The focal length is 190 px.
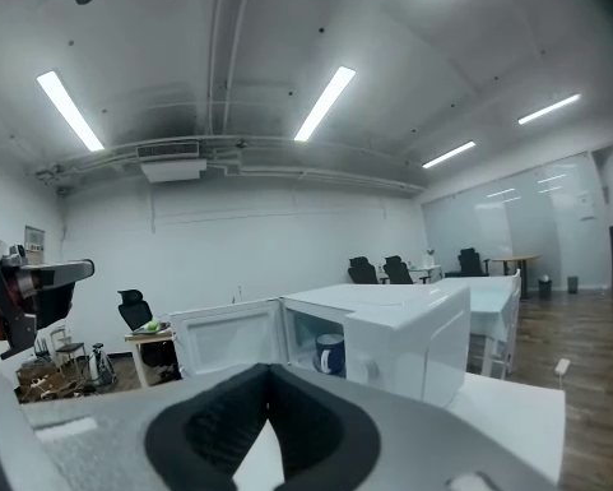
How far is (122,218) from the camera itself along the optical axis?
8.233ft

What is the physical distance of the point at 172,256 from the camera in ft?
9.21

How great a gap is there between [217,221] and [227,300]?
1457 millimetres

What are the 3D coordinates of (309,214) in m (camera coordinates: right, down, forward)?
(0.059, -0.642, 4.077)

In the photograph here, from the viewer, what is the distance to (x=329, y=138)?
14.005 feet

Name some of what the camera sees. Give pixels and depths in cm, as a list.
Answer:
- mug (331, 353): 46.7 cm

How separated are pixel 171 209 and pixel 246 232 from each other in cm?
146.1

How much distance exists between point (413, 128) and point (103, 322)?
7.53 metres

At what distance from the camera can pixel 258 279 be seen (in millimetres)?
3383

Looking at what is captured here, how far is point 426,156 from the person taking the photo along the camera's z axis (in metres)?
4.88

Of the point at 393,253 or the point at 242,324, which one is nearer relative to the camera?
the point at 242,324

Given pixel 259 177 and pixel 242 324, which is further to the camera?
pixel 259 177

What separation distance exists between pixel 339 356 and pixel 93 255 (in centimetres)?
418.2

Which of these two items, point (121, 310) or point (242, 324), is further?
point (121, 310)

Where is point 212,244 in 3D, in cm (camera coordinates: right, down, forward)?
(-165.8, -5.0, 314.3)

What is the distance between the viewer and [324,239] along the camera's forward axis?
4.13m

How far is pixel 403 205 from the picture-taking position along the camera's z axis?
5.52 meters

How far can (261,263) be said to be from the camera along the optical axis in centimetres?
346.4
